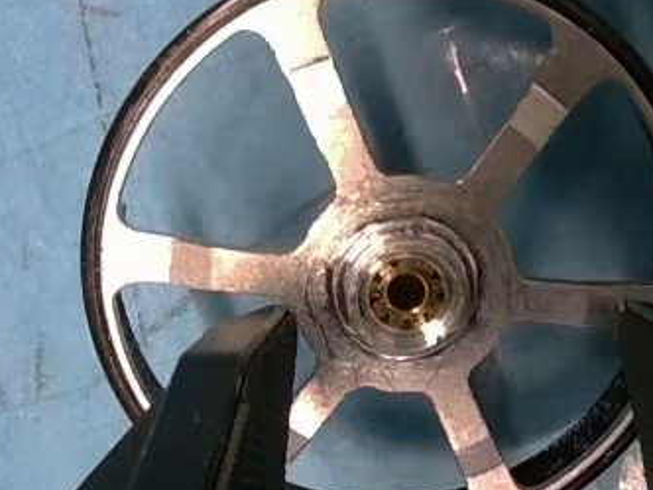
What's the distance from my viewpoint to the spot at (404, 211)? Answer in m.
Approximately 0.111 m.
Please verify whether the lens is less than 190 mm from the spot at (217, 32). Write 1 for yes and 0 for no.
1
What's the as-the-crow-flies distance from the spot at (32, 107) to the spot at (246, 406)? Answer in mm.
Roughly 95 mm in a straight line.
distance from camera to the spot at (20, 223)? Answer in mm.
153 mm or so.
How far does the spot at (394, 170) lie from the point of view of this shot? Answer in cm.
It's about 12.3 cm away.
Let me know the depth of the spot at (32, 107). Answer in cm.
Its depth is about 14.8 cm.
